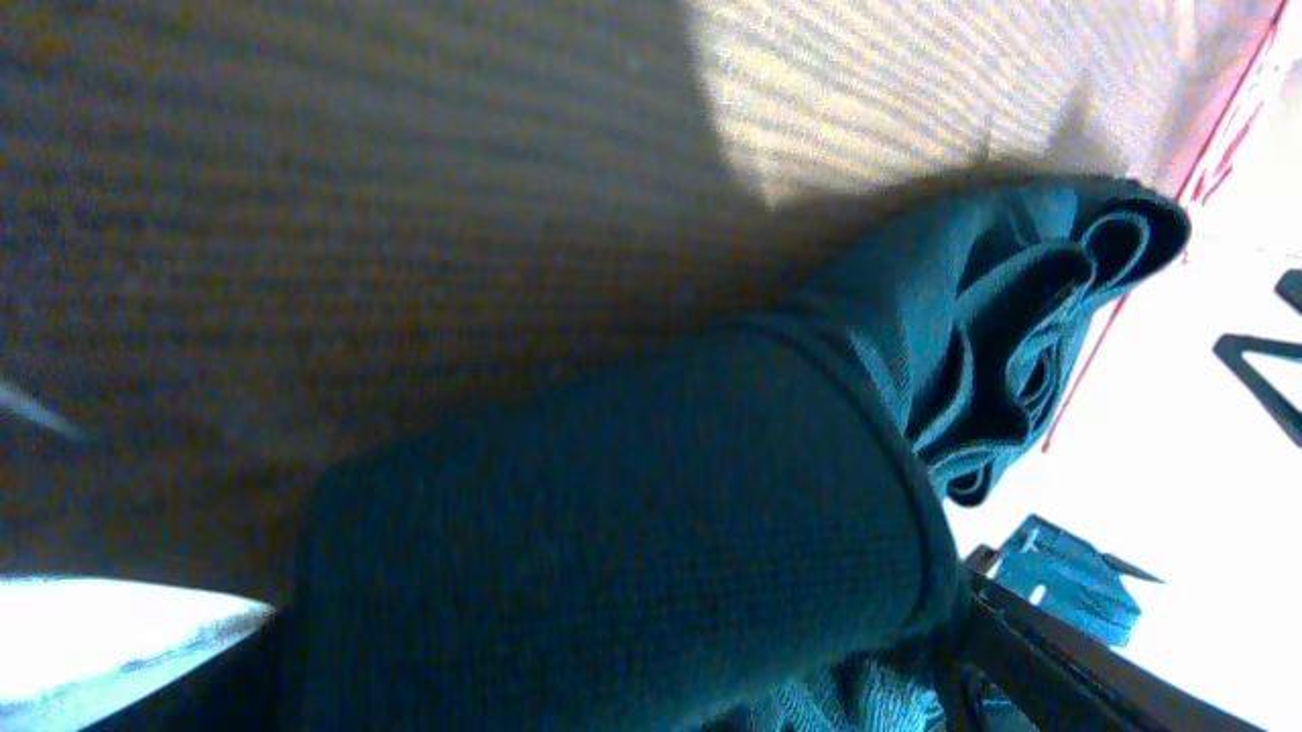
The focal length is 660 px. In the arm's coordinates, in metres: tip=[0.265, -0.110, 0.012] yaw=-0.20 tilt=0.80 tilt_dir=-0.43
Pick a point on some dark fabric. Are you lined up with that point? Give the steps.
Dark fabric: pixel (652, 509)
Spot straight below the gripper: (529, 495)
Offset right in the image ~ -0.004 m
Offset up in the image ~ 0.027 m, ignoring height (the point only appears below the landing spot because of the viewpoint)
Image right, in the arm's axes = (cos(yaw), sin(yaw)) = (cos(-0.20), sin(-0.20)) = (0.980, -0.199)
Image up, in the arm's axes = (-sin(yaw), cos(yaw)) = (0.199, 0.980)
Move = offset right * image right + offset up * image up = -0.004 * (0.980, -0.199) + 0.027 * (0.199, 0.980) = (0.001, 0.027) m
Goal = tip + move = (0.265, -0.110) + (0.001, 0.027) = (0.266, -0.083) m
Length of the move = sqrt(0.001**2 + 0.027**2) = 0.027 m
Lined up (within 0.02 m)? 0.027 >= 0.02, so no
